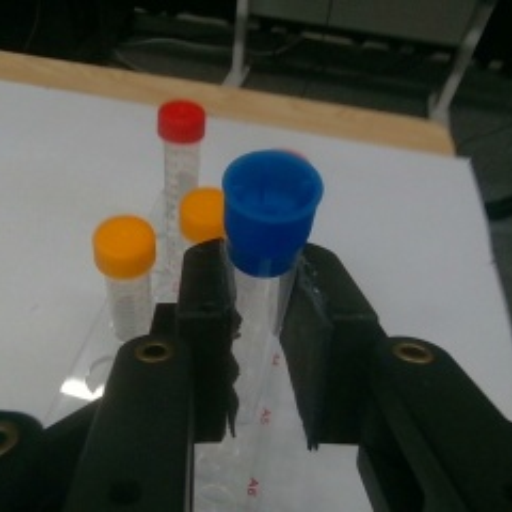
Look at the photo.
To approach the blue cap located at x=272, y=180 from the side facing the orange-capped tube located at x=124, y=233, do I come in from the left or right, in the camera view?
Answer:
Left.
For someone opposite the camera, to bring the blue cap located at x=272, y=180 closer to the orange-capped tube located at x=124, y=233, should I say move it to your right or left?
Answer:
Right.
